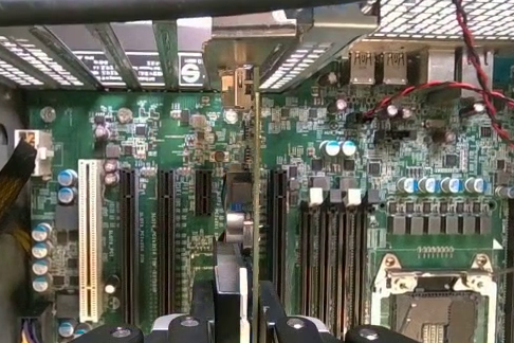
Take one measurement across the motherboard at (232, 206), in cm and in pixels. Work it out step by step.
Physical size ≈ 27.4 cm
Opposite edges: (31, 196), (507, 222)
Apparent size = √((507 − 31)² + (222 − 196)²) = 477 px
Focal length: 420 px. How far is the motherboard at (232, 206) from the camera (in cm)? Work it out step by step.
Distance from the camera = focal length × physical size ÷ apparent size = 420 × 27.4 ÷ 477 = 24.1 cm
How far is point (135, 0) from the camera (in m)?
0.082
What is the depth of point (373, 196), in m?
0.217
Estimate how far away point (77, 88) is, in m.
0.223
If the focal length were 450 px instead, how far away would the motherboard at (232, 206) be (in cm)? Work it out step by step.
Distance from the camera = focal length × physical size ÷ apparent size = 450 × 27.4 ÷ 477 = 25.8 cm
